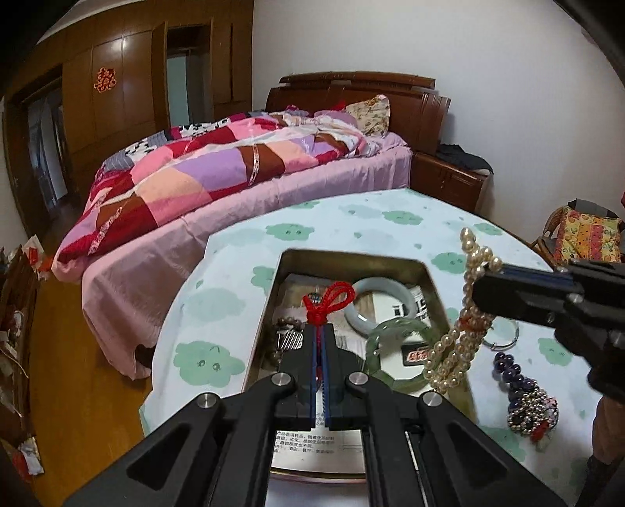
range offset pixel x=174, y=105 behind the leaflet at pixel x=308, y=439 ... 2403 millimetres.
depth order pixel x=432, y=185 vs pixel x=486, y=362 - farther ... Pixel x=432, y=185.
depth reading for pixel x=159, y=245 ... 605 millimetres.
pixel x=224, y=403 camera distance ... 67 millimetres.
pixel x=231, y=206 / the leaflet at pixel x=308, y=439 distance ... 754 millimetres.
